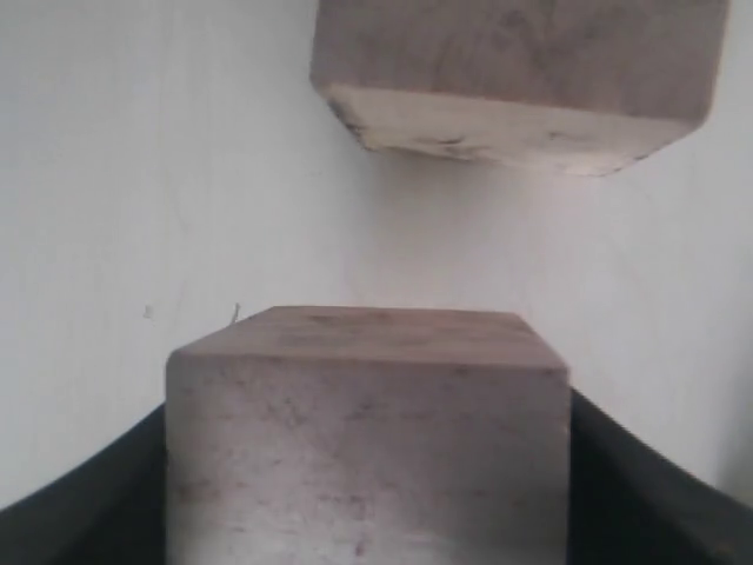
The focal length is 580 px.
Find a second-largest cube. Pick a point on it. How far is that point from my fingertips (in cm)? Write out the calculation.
Where the fingertips would meet: at (372, 414), depth ~ 12.0 cm
Second-largest cube: at (364, 437), depth ~ 8.0 cm
Forward = object depth - fingertip depth = 8.0 - 12.0 = -4.0 cm
Right of the fingertips ~ -0.1 cm
Down from the fingertips ~ -0.8 cm
Distance = sqrt(forward**2 + right**2 + down**2) = sqrt((-4.0)**2 + (-0.1)**2 + (-0.8)**2) = 4.1 cm
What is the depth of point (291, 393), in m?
0.08
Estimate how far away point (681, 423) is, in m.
0.18
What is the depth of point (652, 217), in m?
0.18
